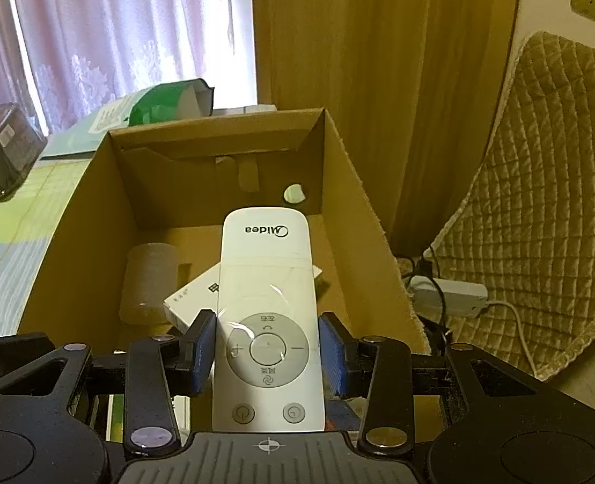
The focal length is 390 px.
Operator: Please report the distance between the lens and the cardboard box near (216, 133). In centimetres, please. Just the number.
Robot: 35.2
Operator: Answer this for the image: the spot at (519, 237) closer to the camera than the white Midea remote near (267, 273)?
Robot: no
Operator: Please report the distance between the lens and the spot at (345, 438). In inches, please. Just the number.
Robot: 2.4
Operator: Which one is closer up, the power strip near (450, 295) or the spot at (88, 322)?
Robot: spot at (88, 322)
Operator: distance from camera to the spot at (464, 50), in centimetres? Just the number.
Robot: 63.9
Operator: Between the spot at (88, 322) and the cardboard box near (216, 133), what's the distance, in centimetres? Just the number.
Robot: 19.8
